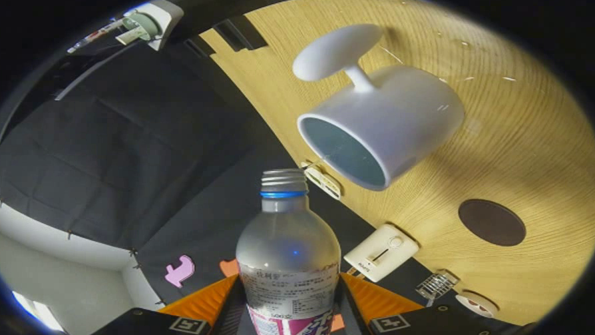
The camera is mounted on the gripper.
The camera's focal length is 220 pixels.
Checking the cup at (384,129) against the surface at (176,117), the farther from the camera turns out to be the surface at (176,117).
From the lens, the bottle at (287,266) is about 94mm away.
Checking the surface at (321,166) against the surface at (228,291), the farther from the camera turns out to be the surface at (321,166).
